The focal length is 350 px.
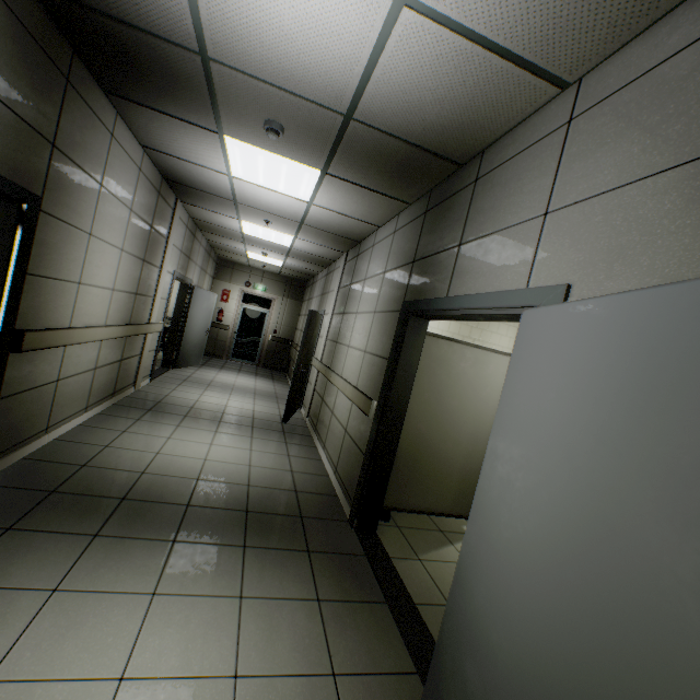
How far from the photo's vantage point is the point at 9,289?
2.47 meters

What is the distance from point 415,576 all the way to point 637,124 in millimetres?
3133

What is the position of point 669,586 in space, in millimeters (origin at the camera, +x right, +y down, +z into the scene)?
(644, 477, 705)

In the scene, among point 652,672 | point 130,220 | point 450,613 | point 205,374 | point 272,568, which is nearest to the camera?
point 652,672

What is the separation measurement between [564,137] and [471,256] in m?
0.80

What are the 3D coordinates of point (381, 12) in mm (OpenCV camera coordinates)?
(151, -1632, 1692)

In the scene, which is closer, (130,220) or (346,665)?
(346,665)

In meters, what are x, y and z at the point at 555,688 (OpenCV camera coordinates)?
(0.54, 0.90, 0.93)

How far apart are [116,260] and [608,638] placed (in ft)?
16.4

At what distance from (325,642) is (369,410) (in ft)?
6.12

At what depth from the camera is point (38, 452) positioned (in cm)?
327

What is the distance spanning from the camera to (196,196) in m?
5.39

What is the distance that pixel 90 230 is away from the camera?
338cm

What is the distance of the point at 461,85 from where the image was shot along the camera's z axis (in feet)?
6.61

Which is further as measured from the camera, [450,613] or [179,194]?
[179,194]

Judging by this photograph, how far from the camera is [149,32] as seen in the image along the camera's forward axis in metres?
2.21

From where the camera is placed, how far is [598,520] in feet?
3.02

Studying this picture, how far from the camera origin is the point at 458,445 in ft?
11.8

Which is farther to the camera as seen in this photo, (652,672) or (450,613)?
(450,613)

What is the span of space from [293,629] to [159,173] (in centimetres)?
537

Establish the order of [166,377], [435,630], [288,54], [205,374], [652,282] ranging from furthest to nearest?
[205,374] > [166,377] > [435,630] > [288,54] > [652,282]

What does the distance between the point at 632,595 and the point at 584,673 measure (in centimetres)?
26

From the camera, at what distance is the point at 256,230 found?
660 centimetres
